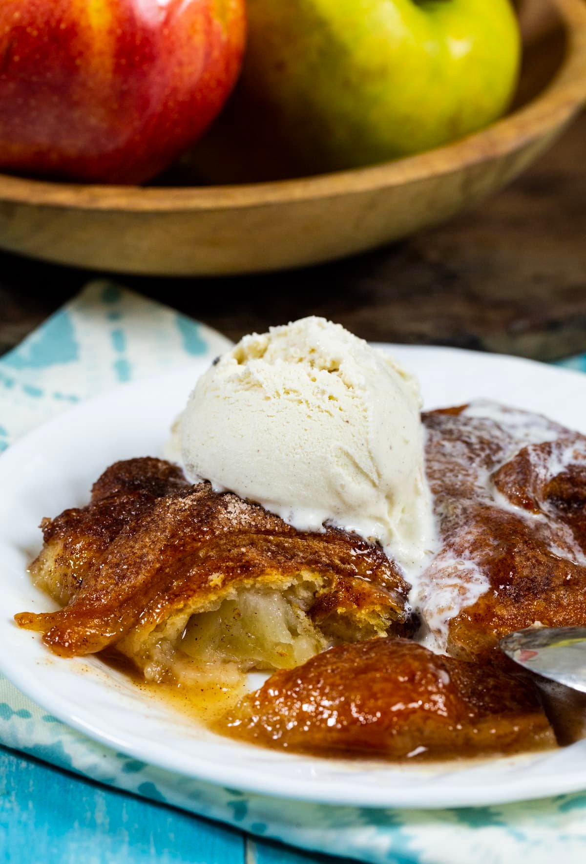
[INFO] measured distance the vanilla ice cream scoop seen at <314, 433> to the golden brown pastry crust seen at <193, 560>: 1.7 in
[INFO] the spot at pixel <494, 684> z distance from camera: 11.8 in
[INFO] the vanilla ice cream scoop distance from viewpoint: 13.3 in
[INFO] the spot at pixel <477, 559> distance from the spot at pixel <23, 456>: 4.7 in
[INFO] straight-line distance the spot at pixel <126, 741> to the spot at pixel <494, 684>: 3.1 in
[INFO] less depth (the golden brown pastry crust seen at <193, 560> vs the spot at pixel <126, 741>): the spot at pixel <126, 741>
